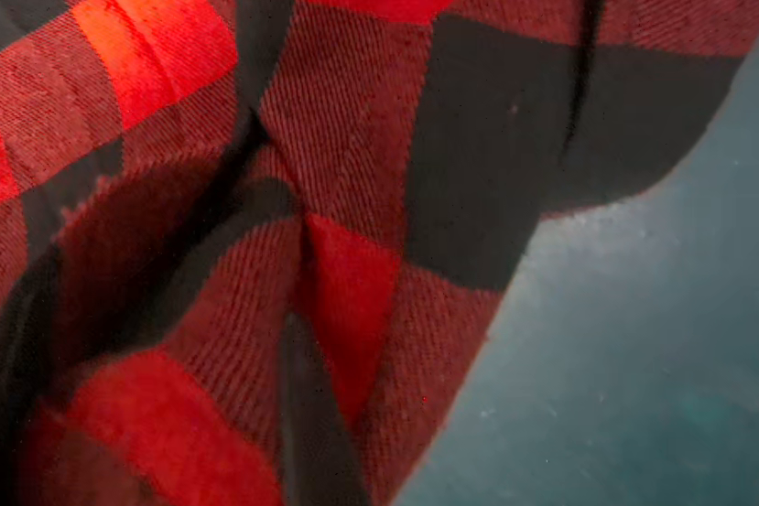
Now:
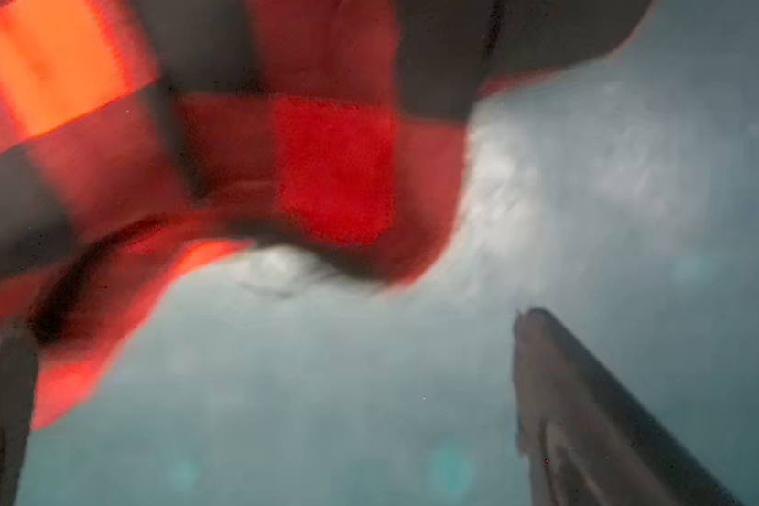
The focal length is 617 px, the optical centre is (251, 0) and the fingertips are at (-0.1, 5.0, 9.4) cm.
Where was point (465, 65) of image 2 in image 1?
[516, 212]
